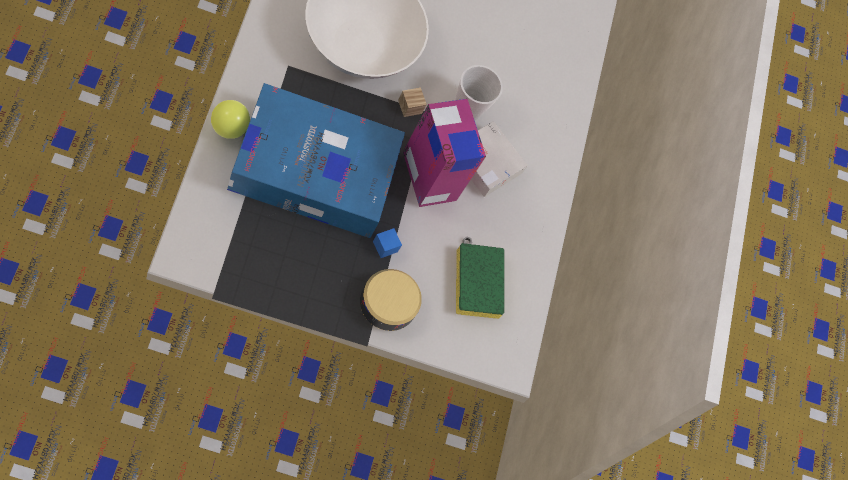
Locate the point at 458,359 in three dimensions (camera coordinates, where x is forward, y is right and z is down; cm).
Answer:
(183.6, 5.0, 17.3)

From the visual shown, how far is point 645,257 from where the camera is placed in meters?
2.111

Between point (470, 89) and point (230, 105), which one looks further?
point (470, 89)

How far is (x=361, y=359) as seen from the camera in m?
2.625

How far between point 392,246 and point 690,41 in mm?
770

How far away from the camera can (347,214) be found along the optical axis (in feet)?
5.975

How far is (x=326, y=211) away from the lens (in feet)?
6.001

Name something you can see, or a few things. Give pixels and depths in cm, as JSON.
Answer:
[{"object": "box", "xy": [443, 152], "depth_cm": 177.8}, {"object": "block", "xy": [412, 102], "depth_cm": 194.5}]

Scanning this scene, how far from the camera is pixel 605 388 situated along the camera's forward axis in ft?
6.846

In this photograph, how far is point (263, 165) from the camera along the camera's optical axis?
5.928 ft

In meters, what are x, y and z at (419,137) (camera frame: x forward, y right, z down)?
(1.860, -0.007, -0.150)

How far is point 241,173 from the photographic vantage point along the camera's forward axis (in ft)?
5.885

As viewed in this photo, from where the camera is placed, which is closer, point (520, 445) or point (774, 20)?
point (774, 20)

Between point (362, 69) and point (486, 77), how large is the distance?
0.193 meters

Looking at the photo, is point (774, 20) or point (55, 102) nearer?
point (774, 20)

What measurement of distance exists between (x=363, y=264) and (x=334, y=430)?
2.576 ft

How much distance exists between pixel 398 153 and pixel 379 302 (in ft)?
0.747

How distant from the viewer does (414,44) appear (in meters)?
1.978
